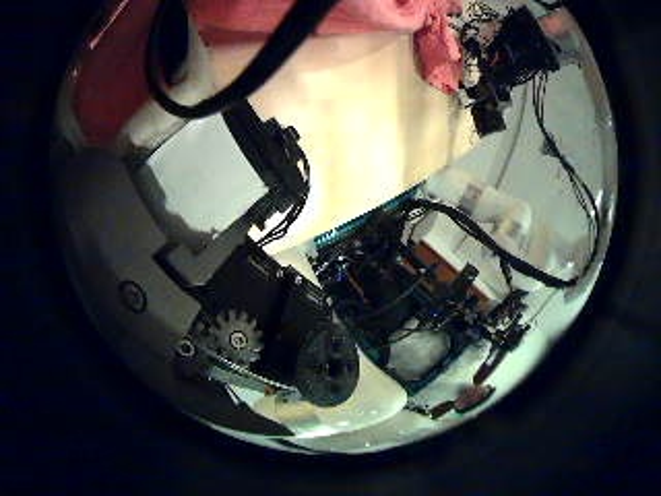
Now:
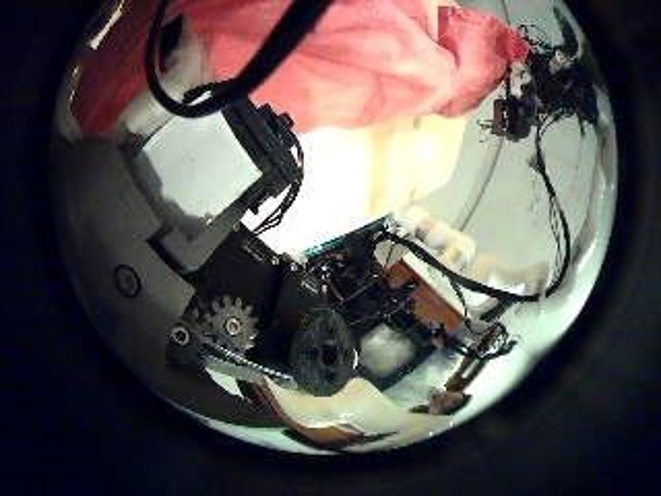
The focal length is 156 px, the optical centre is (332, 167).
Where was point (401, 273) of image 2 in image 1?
[422, 255]
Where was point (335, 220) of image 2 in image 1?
[357, 185]
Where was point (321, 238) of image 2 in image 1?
[336, 223]
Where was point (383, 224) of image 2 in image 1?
[413, 196]
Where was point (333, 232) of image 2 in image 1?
[354, 207]
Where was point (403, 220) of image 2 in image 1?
[441, 187]
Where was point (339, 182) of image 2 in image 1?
[361, 109]
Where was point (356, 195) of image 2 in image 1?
[388, 139]
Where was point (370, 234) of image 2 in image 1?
[398, 211]
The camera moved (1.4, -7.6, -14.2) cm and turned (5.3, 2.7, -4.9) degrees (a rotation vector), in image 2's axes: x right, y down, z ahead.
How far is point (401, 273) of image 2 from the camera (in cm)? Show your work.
Same point in image 1: (422, 255)
Lens distortion: too large to triangulate
Estimated depth: about 137.3 cm
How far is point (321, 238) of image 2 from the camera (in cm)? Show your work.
Same point in image 1: (336, 223)
Lens distortion: small
Without the rotation = (336, 223) rotated by (-5.3, -2.7, 4.9) degrees = (323, 240)
Disparity in x = 323 - 321 = 2 px, too small to triangulate
Estimated depth: about 35.6 cm
